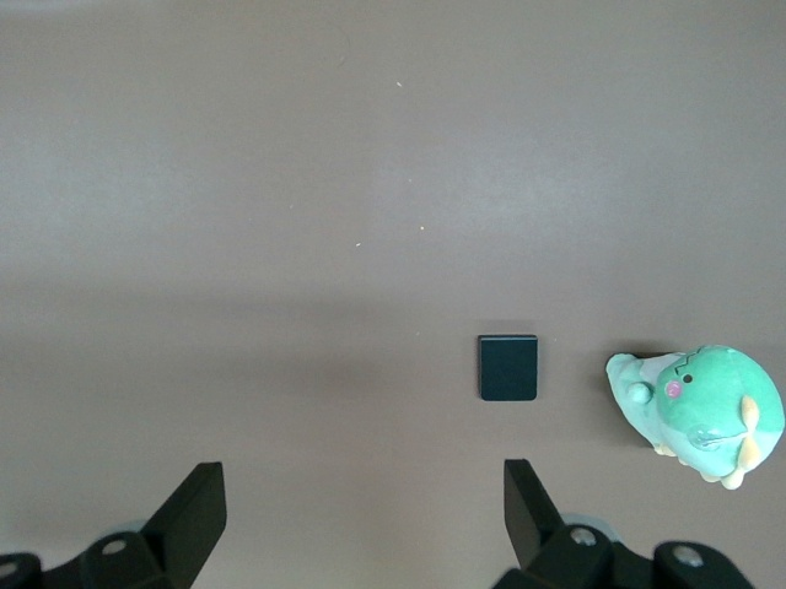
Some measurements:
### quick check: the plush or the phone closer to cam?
the plush

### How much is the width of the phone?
7.4 centimeters

